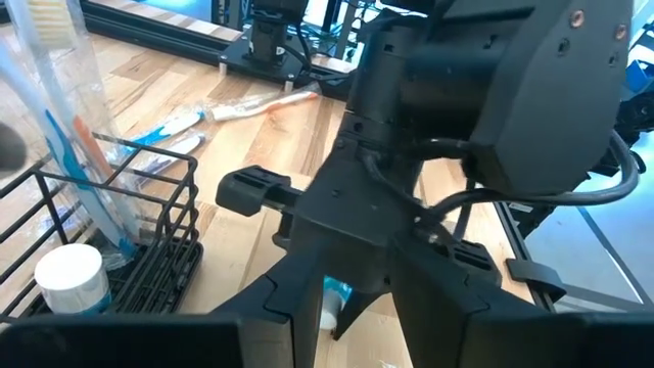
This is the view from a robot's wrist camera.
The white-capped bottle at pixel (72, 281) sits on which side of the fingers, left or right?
Left.
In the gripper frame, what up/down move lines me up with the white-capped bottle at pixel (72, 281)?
Down: 2.8 centimeters.
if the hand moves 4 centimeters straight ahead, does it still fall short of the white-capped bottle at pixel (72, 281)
No.
